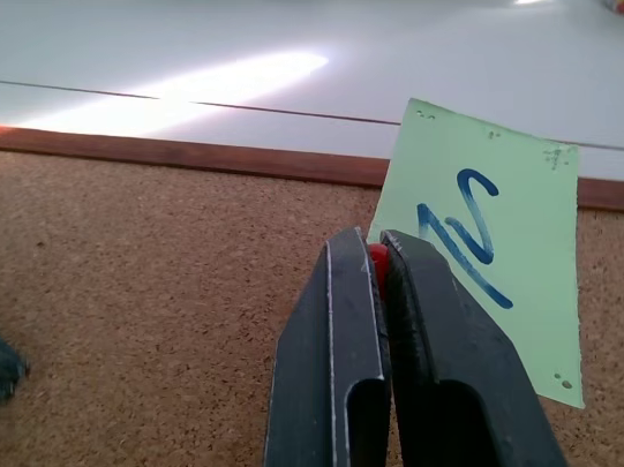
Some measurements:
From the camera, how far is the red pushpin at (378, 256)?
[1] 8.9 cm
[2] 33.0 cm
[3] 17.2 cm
[1]
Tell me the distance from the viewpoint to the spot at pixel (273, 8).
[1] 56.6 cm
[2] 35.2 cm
[2]
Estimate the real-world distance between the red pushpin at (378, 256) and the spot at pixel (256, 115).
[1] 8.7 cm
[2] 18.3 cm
[2]
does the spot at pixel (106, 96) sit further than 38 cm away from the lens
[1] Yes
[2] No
[2]
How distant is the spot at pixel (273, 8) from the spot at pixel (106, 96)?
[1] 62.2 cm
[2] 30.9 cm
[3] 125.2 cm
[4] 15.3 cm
[4]
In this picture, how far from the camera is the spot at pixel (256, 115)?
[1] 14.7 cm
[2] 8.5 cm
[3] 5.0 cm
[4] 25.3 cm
[4]
